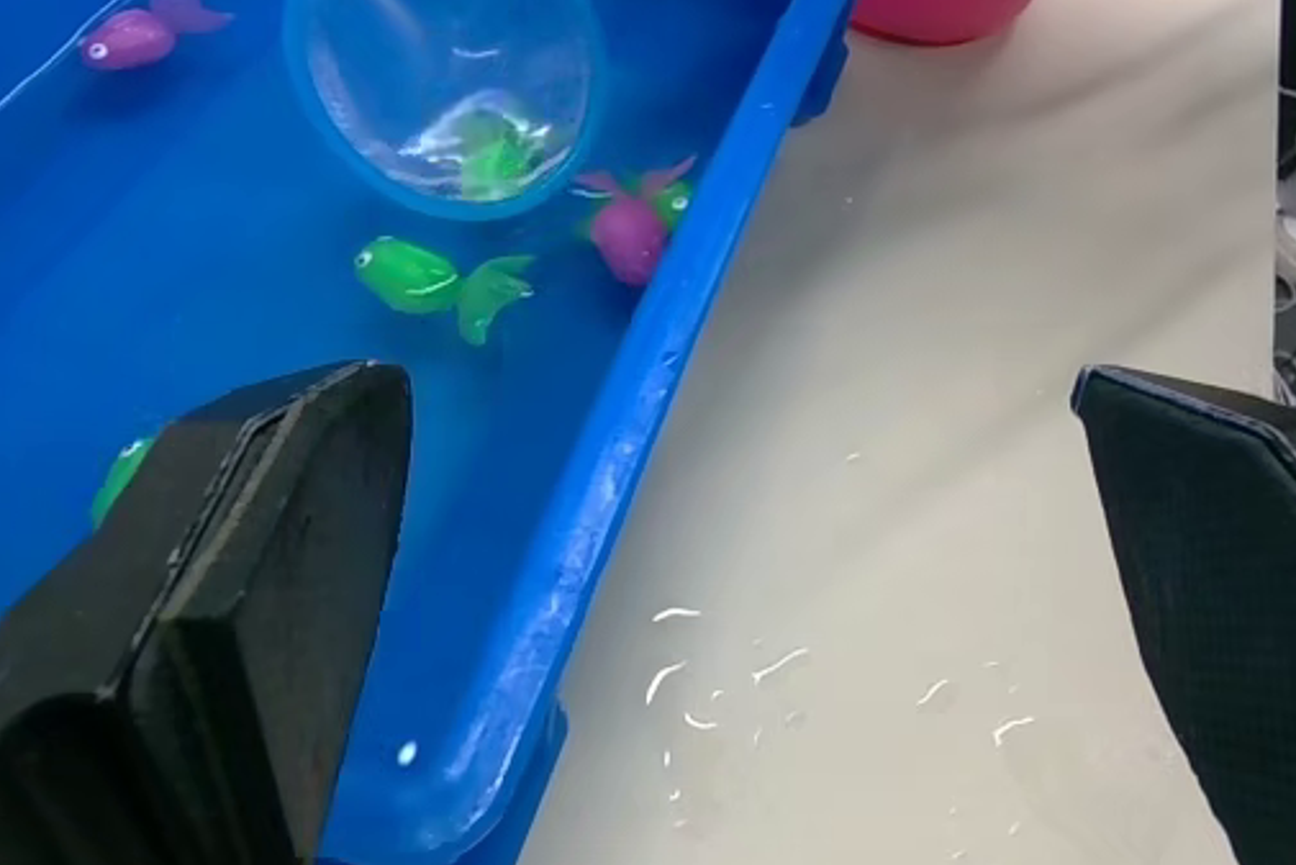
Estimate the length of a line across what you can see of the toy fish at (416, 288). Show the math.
Physical size ≈ 3.3 cm
Endpoints: (362, 281), (509, 302)
Apparent size = √((509 − 362)² + (302 − 281)²) = 148 px
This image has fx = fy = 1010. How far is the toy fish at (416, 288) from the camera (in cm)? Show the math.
Distance from the camera = focal length × physical size / apparent size = 1010 × 3.3 / 148 = 22.5 cm
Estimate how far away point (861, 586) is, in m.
0.227
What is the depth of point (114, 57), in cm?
24.1
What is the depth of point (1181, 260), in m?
0.308
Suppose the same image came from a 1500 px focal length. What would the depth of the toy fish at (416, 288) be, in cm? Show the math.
Distance from the camera = focal length × physical size / apparent size = 1500 × 3.3 / 148 = 33.4 cm
